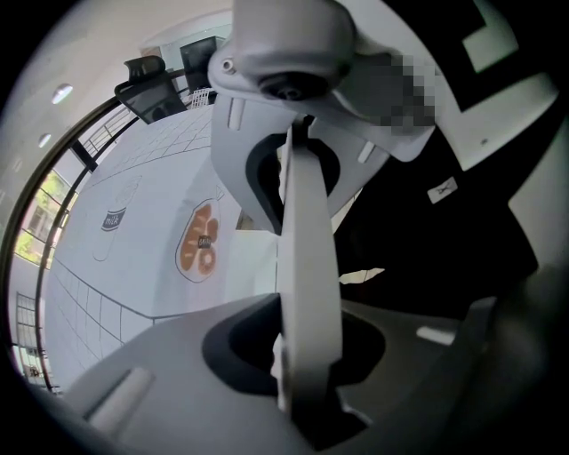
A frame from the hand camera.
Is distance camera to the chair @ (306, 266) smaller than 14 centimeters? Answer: yes
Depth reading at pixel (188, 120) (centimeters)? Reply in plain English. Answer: Approximately 31.6 centimeters.
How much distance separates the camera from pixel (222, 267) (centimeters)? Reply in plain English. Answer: That's 29.5 centimeters.
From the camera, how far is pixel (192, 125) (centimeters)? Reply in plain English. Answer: 28.8 centimeters, roughly.
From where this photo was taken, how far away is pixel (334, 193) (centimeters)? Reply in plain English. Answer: I'd estimate 8.5 centimeters.
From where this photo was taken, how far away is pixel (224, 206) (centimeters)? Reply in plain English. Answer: Roughly 29.6 centimeters from the viewpoint.
